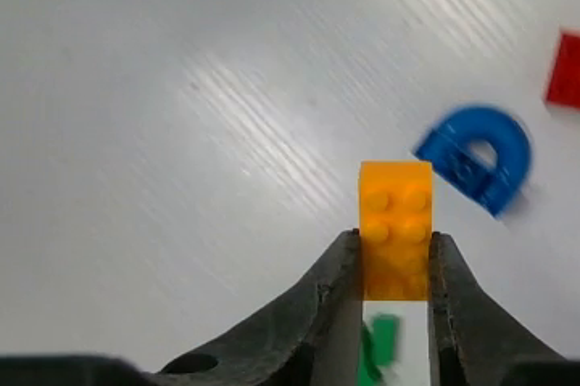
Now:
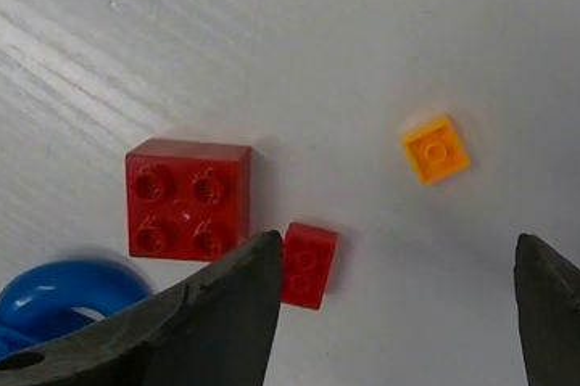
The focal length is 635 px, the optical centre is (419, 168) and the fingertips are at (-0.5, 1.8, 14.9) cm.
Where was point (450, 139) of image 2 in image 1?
out of view
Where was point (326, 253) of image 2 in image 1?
out of view
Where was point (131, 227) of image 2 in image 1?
[554, 79]
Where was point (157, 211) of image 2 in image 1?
[575, 71]
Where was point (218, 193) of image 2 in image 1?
out of view
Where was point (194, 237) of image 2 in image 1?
out of view
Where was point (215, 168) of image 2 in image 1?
out of view
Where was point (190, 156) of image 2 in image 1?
out of view
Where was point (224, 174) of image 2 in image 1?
out of view
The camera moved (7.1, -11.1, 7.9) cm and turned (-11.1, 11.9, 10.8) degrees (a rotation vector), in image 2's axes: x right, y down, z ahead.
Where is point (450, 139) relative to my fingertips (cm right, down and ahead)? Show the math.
Same point in image 1: out of view, so can't triangulate
Estimated depth ≈ 19.1 cm
Right of the camera = (x − centre x) × depth ÷ focal length = (450 − 419) × 19.1 ÷ 635 = 0.9 cm
Down from the camera = (y − centre y) × depth ÷ focal length = (139 − 168) × 19.1 ÷ 635 = -0.9 cm
From the fingertips = (right, down, depth) − fingertips = (0.9, -0.9, 19.1) − (-0.5, 1.8, 14.9) = (1.4, -2.7, 4.2) cm
Between the fingers? no
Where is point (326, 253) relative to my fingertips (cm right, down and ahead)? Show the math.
Same point in image 1: out of view, so can't triangulate
Estimated depth ≈ 19.8 cm
Right of the camera = (x − centre x) × depth ÷ focal length = (326 − 419) × 19.8 ÷ 635 = -2.9 cm
Down from the camera = (y − centre y) × depth ÷ focal length = (253 − 168) × 19.8 ÷ 635 = 2.7 cm
From the fingertips = (right, down, depth) − fingertips = (-2.9, 2.7, 19.8) − (-0.5, 1.8, 14.9) = (-2.4, 0.9, 4.9) cm
Between the fingers? no
